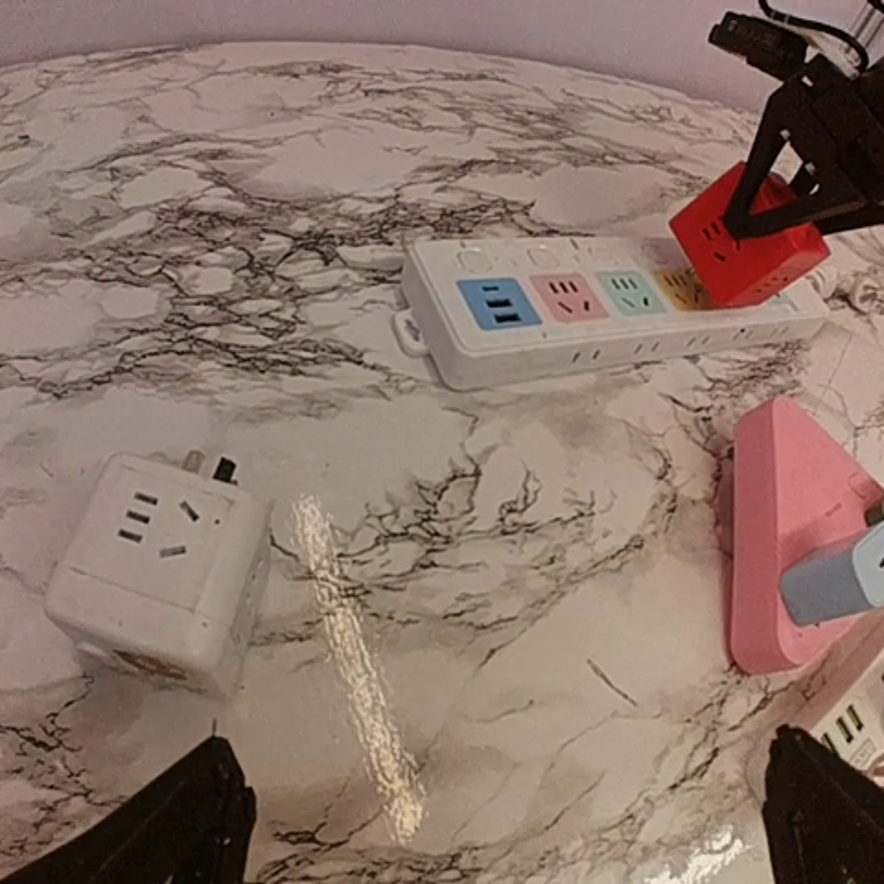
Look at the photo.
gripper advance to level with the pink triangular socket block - 176 millimeters
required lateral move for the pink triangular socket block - right
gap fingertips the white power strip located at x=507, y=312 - 233 millimeters
